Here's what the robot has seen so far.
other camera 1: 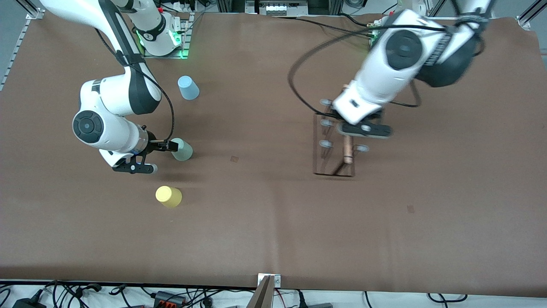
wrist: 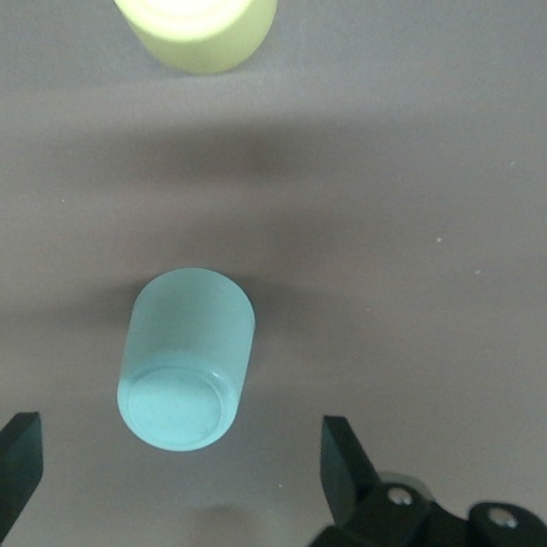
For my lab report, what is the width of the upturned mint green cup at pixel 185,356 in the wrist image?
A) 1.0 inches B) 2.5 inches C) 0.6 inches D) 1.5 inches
B) 2.5 inches
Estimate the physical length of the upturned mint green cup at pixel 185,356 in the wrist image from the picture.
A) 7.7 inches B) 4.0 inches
B) 4.0 inches
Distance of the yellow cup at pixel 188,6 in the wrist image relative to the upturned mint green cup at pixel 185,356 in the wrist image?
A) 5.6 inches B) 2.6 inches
A) 5.6 inches
